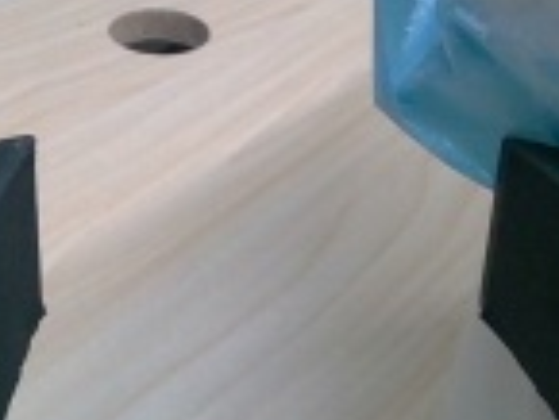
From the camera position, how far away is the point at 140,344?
9.75 inches

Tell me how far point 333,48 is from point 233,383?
0.712ft

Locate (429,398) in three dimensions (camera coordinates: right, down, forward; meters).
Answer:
(0.042, 0.053, 0.249)

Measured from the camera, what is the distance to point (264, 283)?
0.275 m

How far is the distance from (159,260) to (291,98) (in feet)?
0.400

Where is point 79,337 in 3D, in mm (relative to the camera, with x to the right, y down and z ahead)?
(-60, 38, 247)

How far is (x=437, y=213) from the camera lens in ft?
1.042

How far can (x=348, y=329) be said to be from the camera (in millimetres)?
265

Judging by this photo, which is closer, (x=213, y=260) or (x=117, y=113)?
(x=213, y=260)

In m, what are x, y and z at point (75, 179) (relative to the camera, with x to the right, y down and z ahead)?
(-0.076, -0.011, 0.304)

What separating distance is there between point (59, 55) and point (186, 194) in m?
0.116

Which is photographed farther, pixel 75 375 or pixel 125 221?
pixel 125 221

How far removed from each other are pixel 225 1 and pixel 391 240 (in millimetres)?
198

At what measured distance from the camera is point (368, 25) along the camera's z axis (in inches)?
17.23

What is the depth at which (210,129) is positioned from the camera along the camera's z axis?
0.342 metres

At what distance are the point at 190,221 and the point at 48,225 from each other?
0.163 feet

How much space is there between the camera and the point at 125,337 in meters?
0.250

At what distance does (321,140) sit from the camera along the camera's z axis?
0.347 metres

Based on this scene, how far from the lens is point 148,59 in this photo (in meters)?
0.382

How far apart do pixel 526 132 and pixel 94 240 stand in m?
0.199

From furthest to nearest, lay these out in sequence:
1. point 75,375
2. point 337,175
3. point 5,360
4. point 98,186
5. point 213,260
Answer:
point 337,175 → point 98,186 → point 213,260 → point 75,375 → point 5,360

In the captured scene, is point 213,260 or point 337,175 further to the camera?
point 337,175

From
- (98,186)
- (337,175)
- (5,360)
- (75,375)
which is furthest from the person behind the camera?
(337,175)
